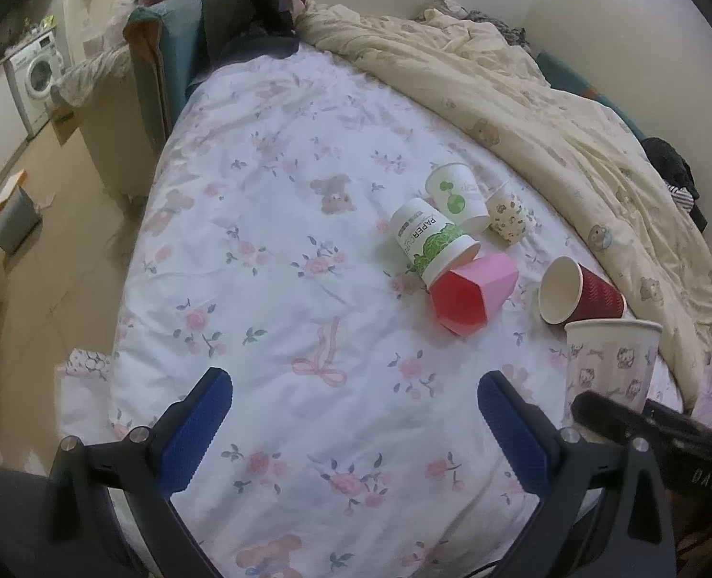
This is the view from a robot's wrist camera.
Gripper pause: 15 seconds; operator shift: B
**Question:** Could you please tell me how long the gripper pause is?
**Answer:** 15 seconds.

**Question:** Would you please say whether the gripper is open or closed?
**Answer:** The gripper is open, with its two fingers spread apart.

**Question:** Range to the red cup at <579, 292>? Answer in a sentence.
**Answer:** The red cup at <579, 292> appears at a camera distance of 264 mm.

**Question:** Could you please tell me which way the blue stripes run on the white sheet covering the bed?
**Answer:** The white sheet actually has no blue stripes; it is printed with pink flowers and bears.

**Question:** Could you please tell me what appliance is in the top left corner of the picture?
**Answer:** A white washing machine.

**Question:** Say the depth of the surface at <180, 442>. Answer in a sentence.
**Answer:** In camera coordinates, the surface at <180, 442> has a depth of 67 mm.

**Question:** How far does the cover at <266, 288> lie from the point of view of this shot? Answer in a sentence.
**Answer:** From where the picture was taken, the cover at <266, 288> is about 267 mm away.

